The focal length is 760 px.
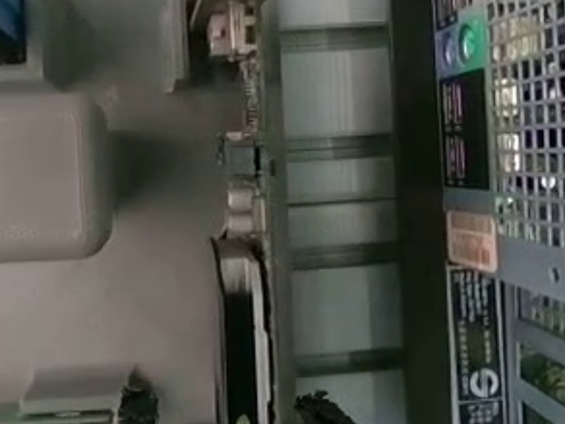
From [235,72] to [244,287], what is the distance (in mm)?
92

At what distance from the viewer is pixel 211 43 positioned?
0.22m

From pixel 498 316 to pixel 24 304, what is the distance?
0.547 ft

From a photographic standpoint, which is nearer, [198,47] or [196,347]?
[198,47]

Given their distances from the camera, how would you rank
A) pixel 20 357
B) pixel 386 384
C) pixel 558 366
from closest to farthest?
1. pixel 558 366
2. pixel 20 357
3. pixel 386 384

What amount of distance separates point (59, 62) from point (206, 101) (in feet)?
0.18

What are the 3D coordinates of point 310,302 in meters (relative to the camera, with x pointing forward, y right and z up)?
(0.286, 0.010, -0.033)

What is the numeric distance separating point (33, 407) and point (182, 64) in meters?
0.12

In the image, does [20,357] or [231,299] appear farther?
[20,357]

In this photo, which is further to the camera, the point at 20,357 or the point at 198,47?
the point at 20,357

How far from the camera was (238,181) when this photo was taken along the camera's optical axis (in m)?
0.21

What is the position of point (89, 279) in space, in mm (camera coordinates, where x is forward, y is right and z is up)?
(267, -69, -24)

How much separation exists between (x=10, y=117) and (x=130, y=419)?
0.06m

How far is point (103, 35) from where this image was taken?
0.861 feet

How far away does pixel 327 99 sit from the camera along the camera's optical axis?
11.11 inches

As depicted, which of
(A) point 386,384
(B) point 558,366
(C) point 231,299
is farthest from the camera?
(A) point 386,384

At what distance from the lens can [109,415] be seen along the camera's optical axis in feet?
0.82

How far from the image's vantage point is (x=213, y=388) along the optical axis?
0.28 metres

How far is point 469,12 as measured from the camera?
239 mm

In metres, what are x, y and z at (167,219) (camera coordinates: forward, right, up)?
(0.270, -0.041, -0.003)

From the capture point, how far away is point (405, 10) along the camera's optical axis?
26.5cm

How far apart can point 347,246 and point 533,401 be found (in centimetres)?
8.0

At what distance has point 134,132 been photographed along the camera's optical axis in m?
0.27
